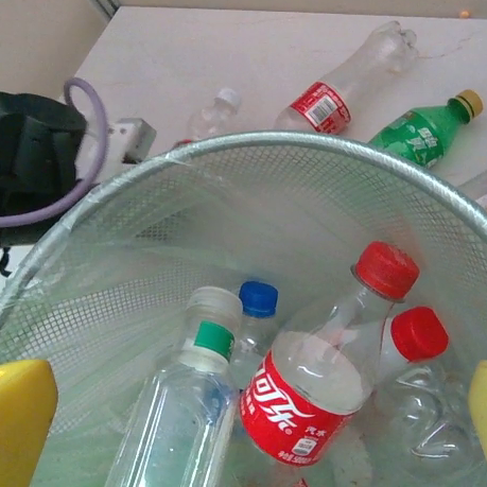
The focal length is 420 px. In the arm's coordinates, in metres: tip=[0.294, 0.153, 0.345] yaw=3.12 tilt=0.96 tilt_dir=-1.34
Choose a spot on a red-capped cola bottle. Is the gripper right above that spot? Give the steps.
Red-capped cola bottle: at (301, 402)
Where the gripper would land: (354, 410)
Gap right in the image: about -0.025 m
Gap up in the image: about 0.003 m
Image right, in the arm's axes = (cos(yaw), sin(yaw)) = (cos(3.12), sin(3.12)) = (-1.000, 0.022)
Image up, in the arm's axes = (-sin(yaw), cos(yaw)) = (-0.022, -1.000)
Move = gap right * image right + gap up * image up = -0.025 * (-1.000, 0.022) + 0.003 * (-0.022, -1.000) = (0.025, -0.004) m
Target = tip + move = (0.294, 0.153) + (0.025, -0.004) = (0.319, 0.149) m
Length of the move = sqrt(0.025^2 + (-0.004)^2) = 0.025 m
Lined up (within 0.02 m)? 0.025 >= 0.02, so no
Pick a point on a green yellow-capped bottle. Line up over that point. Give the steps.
Green yellow-capped bottle: at (423, 132)
Where the gripper would land: (354, 410)
Gap right in the image: about 0.074 m
Gap up in the image: about 0.257 m
Image right, in the arm's axes = (cos(yaw), sin(yaw)) = (cos(3.12), sin(3.12)) = (-1.000, 0.022)
Image up, in the arm's axes = (-sin(yaw), cos(yaw)) = (-0.022, -1.000)
Move = gap right * image right + gap up * image up = 0.074 * (-1.000, 0.022) + 0.257 * (-0.022, -1.000) = (-0.080, -0.255) m
Target = tip + move = (0.294, 0.153) + (-0.080, -0.255) = (0.214, -0.102) m
Length of the move = sqrt((-0.080)^2 + (-0.255)^2) = 0.267 m
Lined up already (within 0.02 m)? 0.267 >= 0.02, so no
